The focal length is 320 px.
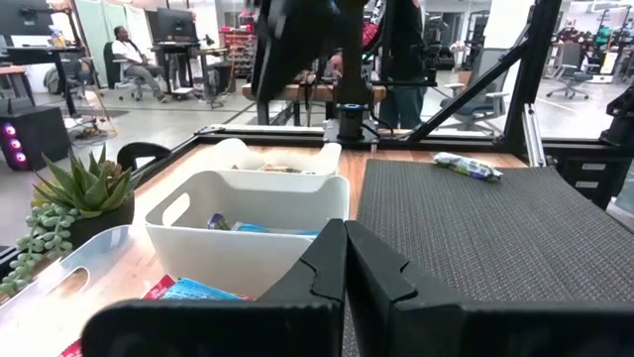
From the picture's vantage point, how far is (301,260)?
0.075 m

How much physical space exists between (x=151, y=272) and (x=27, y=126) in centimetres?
329.1

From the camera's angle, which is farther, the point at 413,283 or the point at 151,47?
the point at 151,47

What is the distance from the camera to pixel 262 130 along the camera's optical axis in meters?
0.842

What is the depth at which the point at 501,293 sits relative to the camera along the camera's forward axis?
1.057 feet

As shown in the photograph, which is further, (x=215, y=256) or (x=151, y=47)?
(x=151, y=47)

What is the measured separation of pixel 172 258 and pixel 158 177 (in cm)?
34.5

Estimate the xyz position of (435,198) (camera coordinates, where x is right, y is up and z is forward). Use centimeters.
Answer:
(18.5, -2.8, 51.2)

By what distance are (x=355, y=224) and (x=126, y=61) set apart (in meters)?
5.162

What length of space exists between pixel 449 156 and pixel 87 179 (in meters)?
0.594

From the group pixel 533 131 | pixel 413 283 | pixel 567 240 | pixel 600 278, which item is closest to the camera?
pixel 413 283

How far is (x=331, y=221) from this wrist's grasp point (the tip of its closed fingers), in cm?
1.1

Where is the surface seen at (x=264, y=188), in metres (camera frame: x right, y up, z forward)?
(-0.072, -0.010, 0.416)

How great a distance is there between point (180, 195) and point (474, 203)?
0.422m

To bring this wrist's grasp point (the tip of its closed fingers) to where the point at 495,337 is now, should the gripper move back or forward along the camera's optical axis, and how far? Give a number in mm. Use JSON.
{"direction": "back", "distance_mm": 74}

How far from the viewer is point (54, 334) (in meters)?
0.275

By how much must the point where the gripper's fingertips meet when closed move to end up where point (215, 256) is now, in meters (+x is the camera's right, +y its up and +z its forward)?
(-0.105, -0.049, 0.181)

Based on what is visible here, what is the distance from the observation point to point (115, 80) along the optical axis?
14.138 ft

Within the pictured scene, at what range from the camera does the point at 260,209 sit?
1.405ft

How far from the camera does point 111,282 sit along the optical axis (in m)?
0.337

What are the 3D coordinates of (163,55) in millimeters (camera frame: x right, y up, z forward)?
(-2093, 1698, 4279)

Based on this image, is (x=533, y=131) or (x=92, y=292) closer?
(x=92, y=292)

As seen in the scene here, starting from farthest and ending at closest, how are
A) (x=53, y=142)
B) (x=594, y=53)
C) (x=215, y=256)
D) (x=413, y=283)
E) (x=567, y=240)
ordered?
(x=594, y=53)
(x=53, y=142)
(x=567, y=240)
(x=215, y=256)
(x=413, y=283)

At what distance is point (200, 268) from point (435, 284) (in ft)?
0.913

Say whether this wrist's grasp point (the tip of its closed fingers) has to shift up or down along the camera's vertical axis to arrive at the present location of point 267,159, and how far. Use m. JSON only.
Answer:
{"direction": "up", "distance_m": 0.057}

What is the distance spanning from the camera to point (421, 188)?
547mm

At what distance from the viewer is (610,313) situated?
35 millimetres
